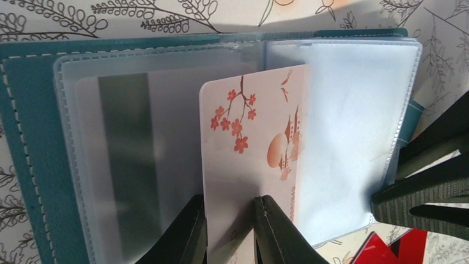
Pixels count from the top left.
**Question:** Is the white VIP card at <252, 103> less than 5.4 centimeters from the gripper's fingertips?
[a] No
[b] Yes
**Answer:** b

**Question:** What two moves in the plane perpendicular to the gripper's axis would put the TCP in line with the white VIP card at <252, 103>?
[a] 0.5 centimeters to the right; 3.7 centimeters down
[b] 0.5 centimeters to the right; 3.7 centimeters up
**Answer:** b

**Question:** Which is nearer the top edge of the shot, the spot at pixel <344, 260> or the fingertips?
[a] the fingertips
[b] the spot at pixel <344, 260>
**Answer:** a

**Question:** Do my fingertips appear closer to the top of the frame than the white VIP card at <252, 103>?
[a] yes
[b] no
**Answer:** b

